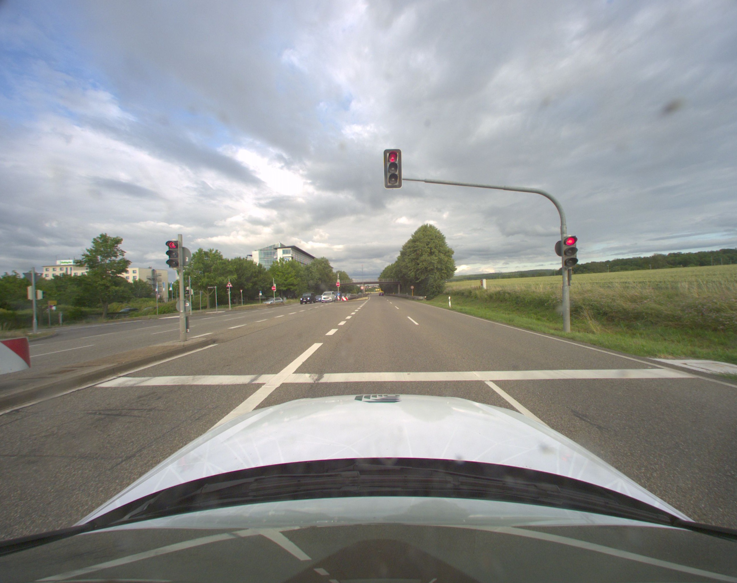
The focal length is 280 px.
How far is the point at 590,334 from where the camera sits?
832 cm

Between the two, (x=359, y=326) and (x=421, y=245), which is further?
(x=421, y=245)

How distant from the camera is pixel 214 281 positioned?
163ft

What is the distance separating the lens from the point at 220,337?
396 inches

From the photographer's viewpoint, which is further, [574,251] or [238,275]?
[238,275]

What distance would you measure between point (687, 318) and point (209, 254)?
5627 cm

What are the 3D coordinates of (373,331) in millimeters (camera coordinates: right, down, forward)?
(-23, 1587, 10712)

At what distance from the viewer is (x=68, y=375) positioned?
197 inches

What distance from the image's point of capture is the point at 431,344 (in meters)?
7.84

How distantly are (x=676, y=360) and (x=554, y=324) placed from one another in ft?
19.5

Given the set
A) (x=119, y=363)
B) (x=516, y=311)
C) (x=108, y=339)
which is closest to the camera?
(x=119, y=363)

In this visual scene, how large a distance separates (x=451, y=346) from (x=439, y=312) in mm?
11903

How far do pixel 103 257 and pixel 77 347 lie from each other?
47.5m

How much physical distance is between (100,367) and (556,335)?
12042 millimetres

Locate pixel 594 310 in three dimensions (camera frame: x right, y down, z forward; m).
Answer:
(10.04, 0.92, 12.56)

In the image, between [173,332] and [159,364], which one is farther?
[173,332]

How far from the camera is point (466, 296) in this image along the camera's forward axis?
33.1 meters

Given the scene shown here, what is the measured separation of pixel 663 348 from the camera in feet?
21.7

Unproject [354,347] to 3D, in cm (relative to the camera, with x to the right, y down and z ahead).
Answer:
(-54, 158, 772)

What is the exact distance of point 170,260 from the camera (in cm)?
807

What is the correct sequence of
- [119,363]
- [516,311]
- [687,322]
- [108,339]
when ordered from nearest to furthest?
[119,363]
[687,322]
[108,339]
[516,311]

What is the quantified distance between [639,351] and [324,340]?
8.14m

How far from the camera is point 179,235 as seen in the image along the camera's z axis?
27.8 ft
